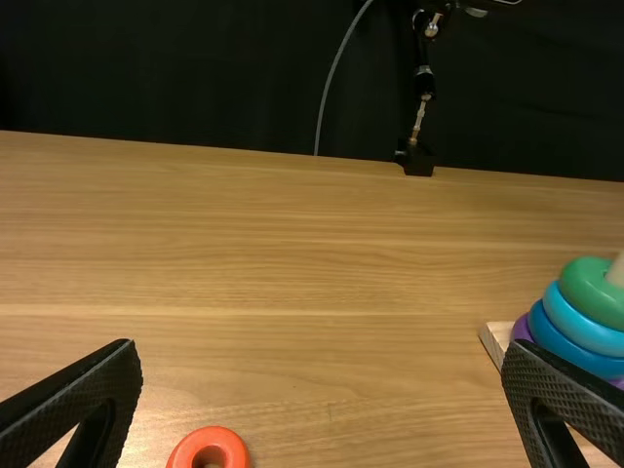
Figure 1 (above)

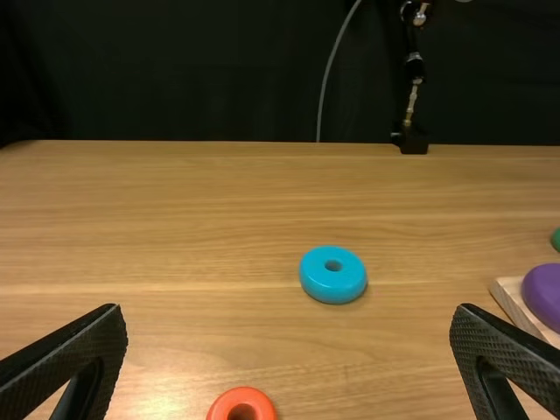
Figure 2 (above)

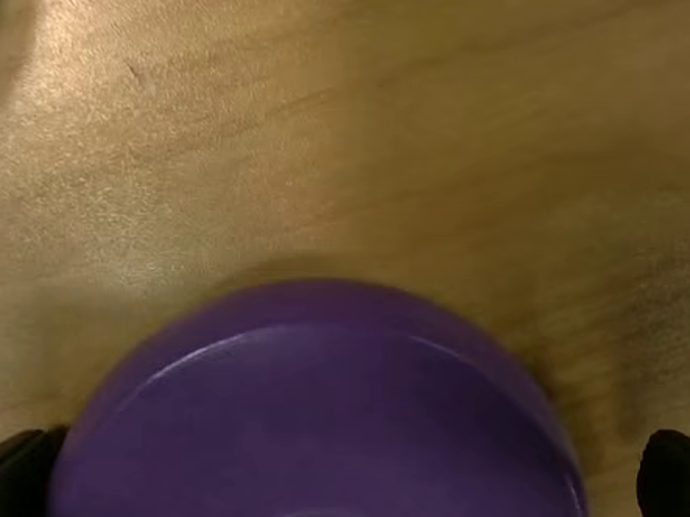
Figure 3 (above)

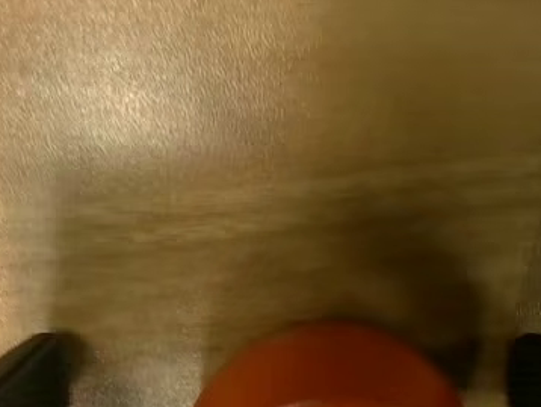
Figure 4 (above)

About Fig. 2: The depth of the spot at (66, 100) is 62.0 cm.
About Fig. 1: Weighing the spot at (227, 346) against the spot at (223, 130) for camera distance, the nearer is the spot at (227, 346).
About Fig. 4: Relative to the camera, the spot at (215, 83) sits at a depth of 8.4 cm.
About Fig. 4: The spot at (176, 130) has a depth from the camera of 8.6 cm.
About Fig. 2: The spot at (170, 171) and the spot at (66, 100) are 29.5 cm apart.
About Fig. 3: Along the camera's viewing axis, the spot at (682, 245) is 9.7 cm out.
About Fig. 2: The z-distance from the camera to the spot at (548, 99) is 69.2 cm.
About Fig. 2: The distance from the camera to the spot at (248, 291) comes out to 30.7 cm.
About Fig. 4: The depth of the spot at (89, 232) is 9.1 cm.
